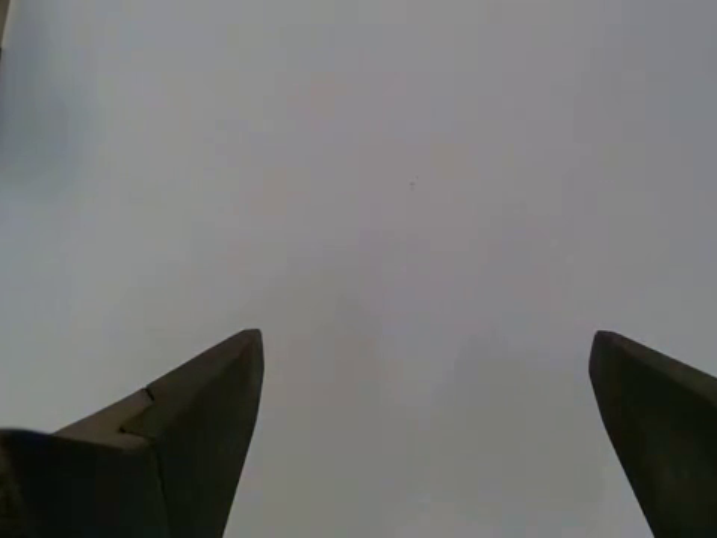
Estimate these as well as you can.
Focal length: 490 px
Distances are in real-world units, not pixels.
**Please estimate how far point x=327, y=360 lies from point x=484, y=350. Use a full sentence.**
Taking depth into account, point x=327, y=360 and point x=484, y=350 are 59 millimeters apart.

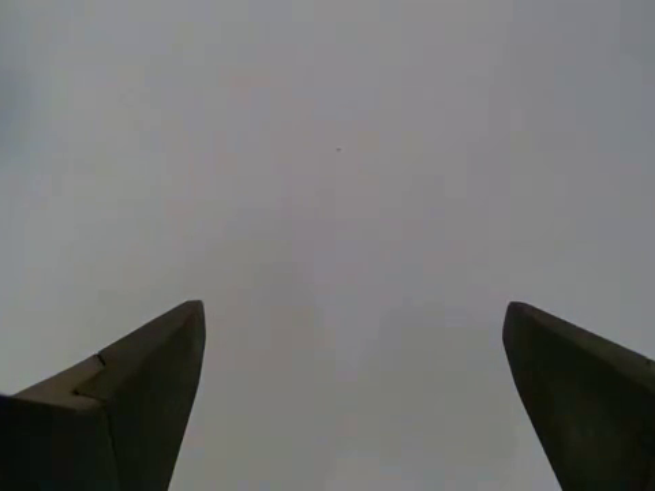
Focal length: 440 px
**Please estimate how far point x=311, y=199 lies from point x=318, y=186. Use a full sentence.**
Taking depth into account, point x=311, y=199 and point x=318, y=186 are 6 millimeters apart.

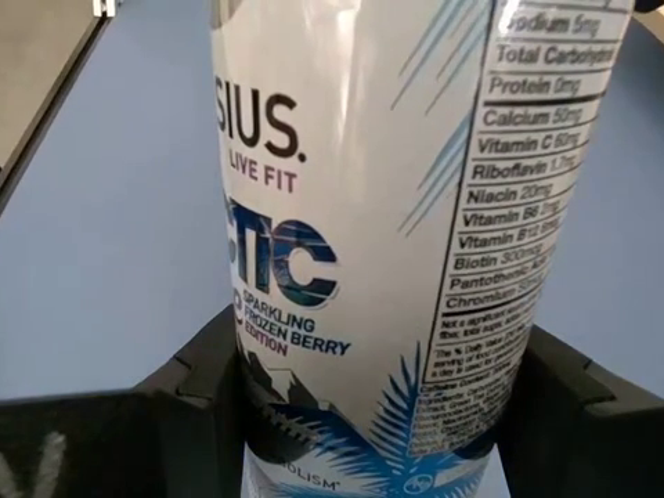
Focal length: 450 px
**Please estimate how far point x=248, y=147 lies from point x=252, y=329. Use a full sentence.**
Taking depth into account, point x=248, y=147 and point x=252, y=329 are 30 millimeters apart.

